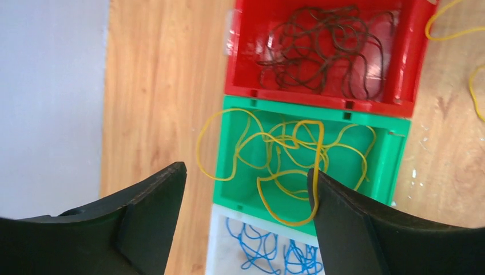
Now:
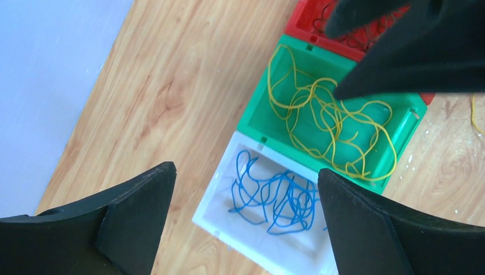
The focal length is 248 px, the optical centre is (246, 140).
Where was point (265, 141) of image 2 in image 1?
[241, 208]
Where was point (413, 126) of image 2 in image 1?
[400, 145]
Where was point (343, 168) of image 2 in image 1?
hidden
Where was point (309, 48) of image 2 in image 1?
[254, 104]
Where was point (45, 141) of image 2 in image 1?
hidden
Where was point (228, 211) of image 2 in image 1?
[242, 265]
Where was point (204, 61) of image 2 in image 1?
[178, 124]
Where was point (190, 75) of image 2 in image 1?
[171, 141]
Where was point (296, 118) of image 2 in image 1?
[278, 161]
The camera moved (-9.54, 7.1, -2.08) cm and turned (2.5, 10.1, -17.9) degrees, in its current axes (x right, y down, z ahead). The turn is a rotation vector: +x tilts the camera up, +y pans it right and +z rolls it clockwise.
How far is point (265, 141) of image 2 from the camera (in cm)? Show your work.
Match in image 1: (241, 208)
Lens distortion: small
With the camera's turn undone = (241, 208) rotated by (-2.5, -10.1, 17.9) degrees = (174, 210)
Parallax in x = 174 − 265 = -91 px
Pixels from centre = 174 − 246 = -72 px
Depth = (focal length × move right − pixels from centre × move ahead) / parallax = (248 × (-9.54) − (-72) × (-2.08)) / (-91) = (-2365.92 − 149.76) / (-91) = -2515.68 / (-91) = 27.6 cm
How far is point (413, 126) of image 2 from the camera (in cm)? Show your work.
Match in image 1: (400, 145)
Lens distortion: small
With the camera's turn undone = (400, 145) rotated by (-2.5, -10.1, 17.9) degrees = (337, 192)
Parallax in x = 337 − 413 = -76 px
Pixels from centre = 337 − 246 = 91 px
Depth = (focal length × move right − pixels from centre × move ahead) / parallax = (248 × (-9.54) − 91 × (-2.08)) / (-76) = (-2365.92 − (-189.28)) / (-76) = -2176.64 / (-76) = 28.6 cm
